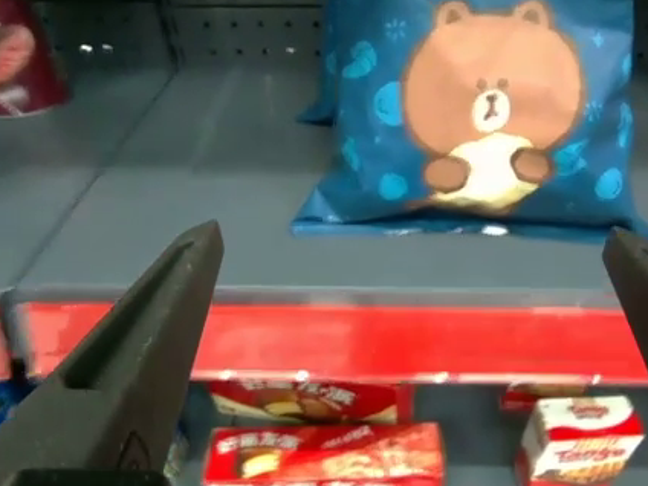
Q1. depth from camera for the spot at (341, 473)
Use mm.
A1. 496 millimeters

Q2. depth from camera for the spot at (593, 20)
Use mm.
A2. 226 millimeters

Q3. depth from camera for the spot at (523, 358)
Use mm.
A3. 254 millimeters

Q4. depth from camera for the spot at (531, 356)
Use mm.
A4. 253 millimeters

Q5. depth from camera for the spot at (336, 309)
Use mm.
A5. 260 millimeters

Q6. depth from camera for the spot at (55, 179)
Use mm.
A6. 367 millimeters

